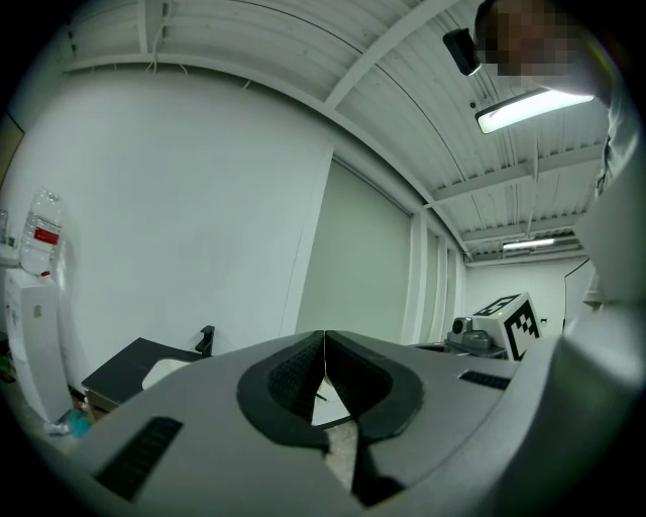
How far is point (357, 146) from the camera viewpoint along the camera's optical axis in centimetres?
141.2

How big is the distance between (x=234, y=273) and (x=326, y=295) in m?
0.736

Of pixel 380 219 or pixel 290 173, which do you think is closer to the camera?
pixel 290 173

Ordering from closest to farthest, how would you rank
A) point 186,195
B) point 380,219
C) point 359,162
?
point 186,195, point 359,162, point 380,219

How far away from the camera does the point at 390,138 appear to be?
1.352 meters

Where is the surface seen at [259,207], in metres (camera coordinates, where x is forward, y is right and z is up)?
(0.868, -0.388, 0.315)

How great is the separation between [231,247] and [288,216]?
1.311 feet

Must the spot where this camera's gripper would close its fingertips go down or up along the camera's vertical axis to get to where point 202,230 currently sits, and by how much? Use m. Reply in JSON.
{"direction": "up", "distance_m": 0.206}

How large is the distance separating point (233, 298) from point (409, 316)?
6.691ft

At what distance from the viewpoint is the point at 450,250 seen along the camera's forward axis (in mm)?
2954

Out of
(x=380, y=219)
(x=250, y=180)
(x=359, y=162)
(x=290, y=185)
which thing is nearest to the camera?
(x=250, y=180)

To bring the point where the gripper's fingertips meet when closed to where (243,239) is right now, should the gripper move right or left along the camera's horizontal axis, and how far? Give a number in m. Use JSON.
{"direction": "left", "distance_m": 0.462}

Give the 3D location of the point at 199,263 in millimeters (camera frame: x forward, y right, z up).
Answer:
(673, -652, -22)

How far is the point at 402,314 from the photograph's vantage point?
182.0 centimetres

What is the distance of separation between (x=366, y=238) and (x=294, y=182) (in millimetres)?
928

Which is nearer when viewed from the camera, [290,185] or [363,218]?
[290,185]

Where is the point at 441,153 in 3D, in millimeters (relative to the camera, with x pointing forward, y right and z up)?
(1314, 1394, 1240)

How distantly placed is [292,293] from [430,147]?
208.7 cm

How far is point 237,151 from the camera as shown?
804 mm

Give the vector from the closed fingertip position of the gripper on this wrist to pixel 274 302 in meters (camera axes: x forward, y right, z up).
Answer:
(0.756, -0.302, -0.207)

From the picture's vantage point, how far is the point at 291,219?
967 mm

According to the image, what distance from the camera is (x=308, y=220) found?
103.2 cm

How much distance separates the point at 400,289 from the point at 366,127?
76.06 inches

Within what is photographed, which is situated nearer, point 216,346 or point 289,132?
point 216,346

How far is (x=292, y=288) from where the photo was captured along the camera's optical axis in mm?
930

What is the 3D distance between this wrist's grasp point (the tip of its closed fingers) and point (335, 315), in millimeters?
1245

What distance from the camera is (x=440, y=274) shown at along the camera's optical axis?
8.038 ft
